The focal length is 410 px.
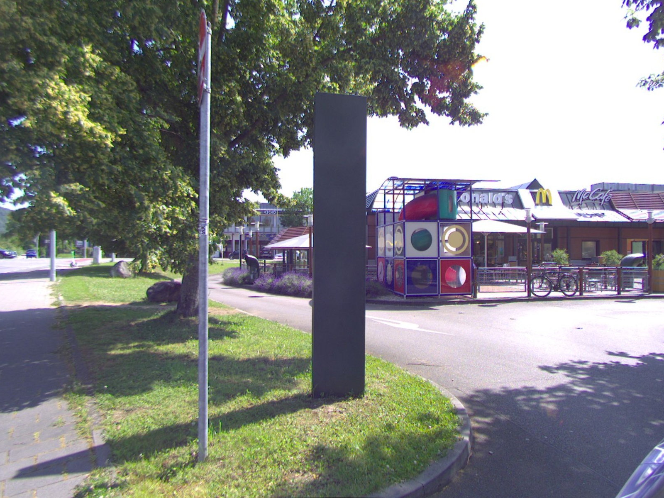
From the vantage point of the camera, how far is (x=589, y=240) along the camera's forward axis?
27800 mm

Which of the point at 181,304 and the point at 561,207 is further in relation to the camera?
the point at 561,207

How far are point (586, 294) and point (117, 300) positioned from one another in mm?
14517

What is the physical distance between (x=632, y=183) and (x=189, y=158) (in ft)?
110

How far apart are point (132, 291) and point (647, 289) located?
721 inches

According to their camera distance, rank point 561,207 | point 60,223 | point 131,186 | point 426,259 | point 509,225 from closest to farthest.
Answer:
point 60,223, point 131,186, point 426,259, point 509,225, point 561,207

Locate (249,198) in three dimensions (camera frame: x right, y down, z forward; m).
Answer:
(-2.29, -1.36, 11.55)

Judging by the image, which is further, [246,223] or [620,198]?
[620,198]

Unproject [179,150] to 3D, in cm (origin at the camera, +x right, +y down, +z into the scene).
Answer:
(-239, -149, 651)

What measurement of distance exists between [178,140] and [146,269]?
357cm

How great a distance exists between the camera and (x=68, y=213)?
3415 mm

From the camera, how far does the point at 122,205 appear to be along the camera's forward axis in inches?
186

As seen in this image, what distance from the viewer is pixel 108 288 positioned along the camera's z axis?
13.1 metres

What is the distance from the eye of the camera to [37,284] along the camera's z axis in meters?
15.3

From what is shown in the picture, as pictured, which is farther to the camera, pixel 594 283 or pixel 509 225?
pixel 509 225

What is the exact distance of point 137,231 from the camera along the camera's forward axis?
4325mm

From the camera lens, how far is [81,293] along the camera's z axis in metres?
11.6

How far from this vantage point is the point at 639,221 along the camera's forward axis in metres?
24.8

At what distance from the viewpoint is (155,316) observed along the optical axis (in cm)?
739

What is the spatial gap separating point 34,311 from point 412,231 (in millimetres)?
10366

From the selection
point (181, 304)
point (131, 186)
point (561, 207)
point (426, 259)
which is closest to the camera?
point (131, 186)

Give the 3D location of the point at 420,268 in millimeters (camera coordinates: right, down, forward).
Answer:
(3257, 687, 15147)

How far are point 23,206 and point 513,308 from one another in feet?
37.5
